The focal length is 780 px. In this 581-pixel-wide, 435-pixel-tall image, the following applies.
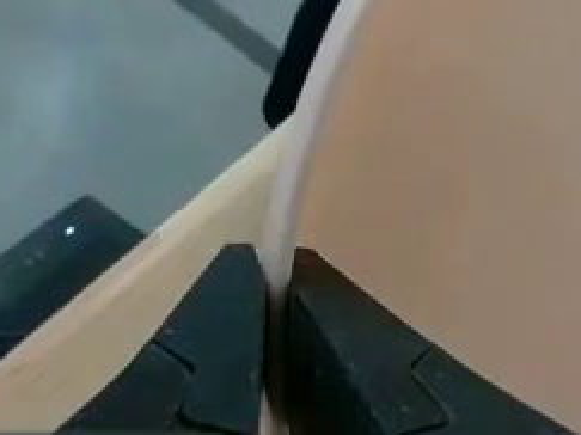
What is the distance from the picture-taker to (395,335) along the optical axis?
0.262ft

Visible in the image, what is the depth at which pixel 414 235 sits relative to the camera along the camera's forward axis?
0.123 m

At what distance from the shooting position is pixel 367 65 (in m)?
0.111

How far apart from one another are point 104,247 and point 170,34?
964mm

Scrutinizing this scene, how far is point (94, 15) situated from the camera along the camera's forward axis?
1624 millimetres

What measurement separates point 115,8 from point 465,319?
1648mm

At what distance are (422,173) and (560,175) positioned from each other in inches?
1.03

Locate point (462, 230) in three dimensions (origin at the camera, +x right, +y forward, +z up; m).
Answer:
(0.027, 0.127, -0.002)

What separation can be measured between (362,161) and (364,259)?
0.015 metres

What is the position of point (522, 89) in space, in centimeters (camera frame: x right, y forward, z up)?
(3.6, 12.4, 2.0)

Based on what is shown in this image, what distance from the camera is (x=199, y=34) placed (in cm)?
166.7

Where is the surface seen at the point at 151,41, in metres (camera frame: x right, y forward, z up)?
(-0.302, 1.626, 0.379)

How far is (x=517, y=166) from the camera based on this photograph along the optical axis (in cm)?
12.8

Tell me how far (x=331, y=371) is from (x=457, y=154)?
57 millimetres

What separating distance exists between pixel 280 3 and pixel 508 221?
172.1cm

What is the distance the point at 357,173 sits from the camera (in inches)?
4.56

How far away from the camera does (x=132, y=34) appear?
1.620m

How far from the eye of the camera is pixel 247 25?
1.719m
